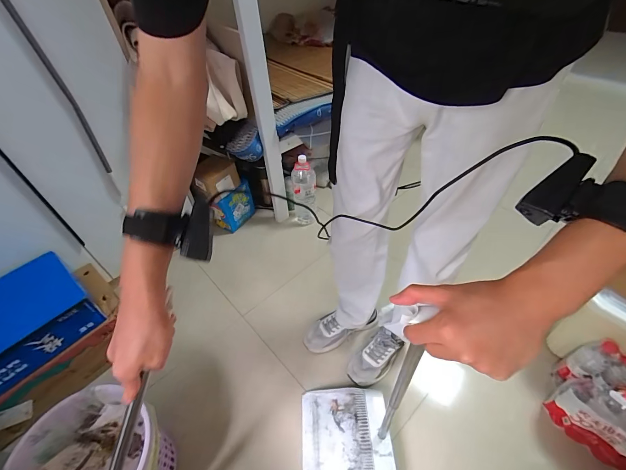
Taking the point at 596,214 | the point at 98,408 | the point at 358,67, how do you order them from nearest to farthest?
the point at 596,214
the point at 358,67
the point at 98,408

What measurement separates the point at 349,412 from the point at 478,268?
54.6 cm

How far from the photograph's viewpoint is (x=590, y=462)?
0.765m

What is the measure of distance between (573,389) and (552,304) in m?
0.720

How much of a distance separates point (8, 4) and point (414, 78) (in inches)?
35.50

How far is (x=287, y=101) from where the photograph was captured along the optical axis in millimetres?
1133

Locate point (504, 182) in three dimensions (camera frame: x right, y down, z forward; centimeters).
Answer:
(31.6, -8.6, 49.9)

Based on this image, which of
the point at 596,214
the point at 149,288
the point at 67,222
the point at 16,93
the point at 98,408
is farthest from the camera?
the point at 67,222

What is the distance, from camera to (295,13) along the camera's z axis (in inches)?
69.94

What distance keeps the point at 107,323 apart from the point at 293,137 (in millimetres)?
898

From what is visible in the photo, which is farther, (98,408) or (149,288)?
(98,408)

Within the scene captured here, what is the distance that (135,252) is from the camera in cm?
32.9

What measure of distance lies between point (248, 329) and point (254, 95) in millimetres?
808

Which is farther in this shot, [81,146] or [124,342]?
[81,146]

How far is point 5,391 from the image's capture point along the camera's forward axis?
2.564ft

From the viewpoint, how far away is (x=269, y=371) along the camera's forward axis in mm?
985

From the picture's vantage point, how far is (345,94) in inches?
21.33

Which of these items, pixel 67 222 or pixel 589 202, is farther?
pixel 67 222

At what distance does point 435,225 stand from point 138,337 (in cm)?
51.2

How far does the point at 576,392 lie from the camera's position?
729 mm

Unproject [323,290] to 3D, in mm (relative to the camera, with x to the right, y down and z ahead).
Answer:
(42, 214, 1171)

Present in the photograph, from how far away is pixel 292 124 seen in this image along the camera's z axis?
3.803ft

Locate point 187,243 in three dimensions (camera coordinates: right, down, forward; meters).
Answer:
(-0.145, 0.010, 0.349)
